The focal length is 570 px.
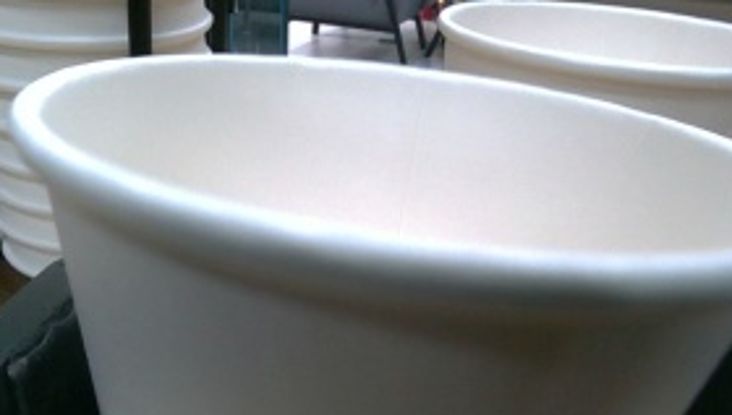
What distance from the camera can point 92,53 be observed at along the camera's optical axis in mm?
159

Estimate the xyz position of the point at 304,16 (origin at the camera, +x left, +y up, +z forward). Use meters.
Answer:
(0.371, 1.122, 3.401)

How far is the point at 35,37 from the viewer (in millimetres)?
149

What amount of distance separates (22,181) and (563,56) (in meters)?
0.162

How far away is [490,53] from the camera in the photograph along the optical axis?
139mm

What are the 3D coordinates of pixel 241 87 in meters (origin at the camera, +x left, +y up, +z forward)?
(0.020, 0.019, 0.091)

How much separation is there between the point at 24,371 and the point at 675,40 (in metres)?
0.195

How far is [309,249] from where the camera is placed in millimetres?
34

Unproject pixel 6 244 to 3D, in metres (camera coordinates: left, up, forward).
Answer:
(0.132, -0.013, 0.197)

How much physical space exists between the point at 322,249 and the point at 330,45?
3.743 meters

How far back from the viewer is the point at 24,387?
0.055 m

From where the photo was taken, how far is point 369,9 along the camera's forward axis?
3.287 m

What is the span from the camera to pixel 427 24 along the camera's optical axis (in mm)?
4000

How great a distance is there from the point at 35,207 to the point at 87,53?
55mm

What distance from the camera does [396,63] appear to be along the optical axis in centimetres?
336.5

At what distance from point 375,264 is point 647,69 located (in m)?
0.111

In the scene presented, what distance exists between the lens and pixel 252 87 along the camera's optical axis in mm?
93
